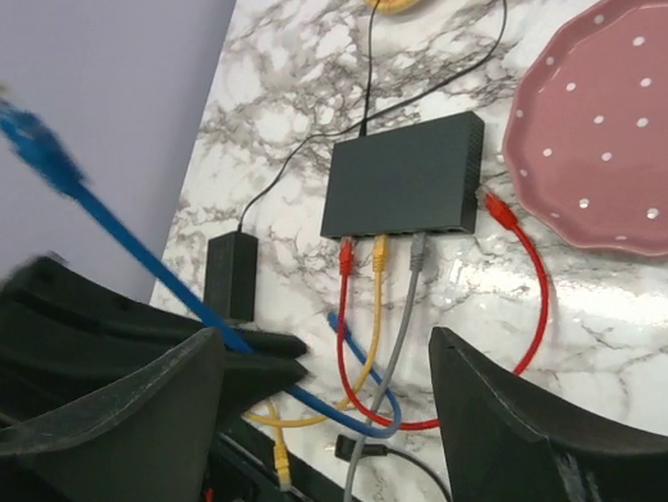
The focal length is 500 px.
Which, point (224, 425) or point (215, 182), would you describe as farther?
point (215, 182)

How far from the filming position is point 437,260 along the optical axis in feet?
1.42

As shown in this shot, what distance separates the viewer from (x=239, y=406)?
22.1 centimetres

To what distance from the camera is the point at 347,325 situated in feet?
1.59

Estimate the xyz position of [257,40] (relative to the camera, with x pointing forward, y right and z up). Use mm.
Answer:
(727, -108, 298)

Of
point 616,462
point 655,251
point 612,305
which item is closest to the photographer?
point 616,462

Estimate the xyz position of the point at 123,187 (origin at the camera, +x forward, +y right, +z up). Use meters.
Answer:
(0.756, -0.313, 0.094)

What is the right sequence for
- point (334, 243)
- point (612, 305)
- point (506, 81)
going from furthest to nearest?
point (334, 243) > point (506, 81) > point (612, 305)

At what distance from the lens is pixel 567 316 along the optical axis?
0.35 metres

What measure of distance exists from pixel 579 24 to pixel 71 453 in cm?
42.1

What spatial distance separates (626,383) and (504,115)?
0.754 ft

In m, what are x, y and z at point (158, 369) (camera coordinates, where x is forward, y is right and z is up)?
(0.109, -0.038, -0.026)

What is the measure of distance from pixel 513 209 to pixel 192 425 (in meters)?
0.34

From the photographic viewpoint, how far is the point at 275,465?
481 mm

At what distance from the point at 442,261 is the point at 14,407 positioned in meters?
0.33

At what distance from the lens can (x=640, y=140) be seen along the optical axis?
0.33m

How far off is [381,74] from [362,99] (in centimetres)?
3.2

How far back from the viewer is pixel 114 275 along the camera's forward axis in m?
0.76

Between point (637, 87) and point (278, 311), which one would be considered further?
point (278, 311)

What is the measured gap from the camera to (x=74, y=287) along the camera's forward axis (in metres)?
0.21

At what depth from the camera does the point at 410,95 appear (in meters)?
0.50

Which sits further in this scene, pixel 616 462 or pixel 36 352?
pixel 36 352

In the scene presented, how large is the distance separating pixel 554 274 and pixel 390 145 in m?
0.19
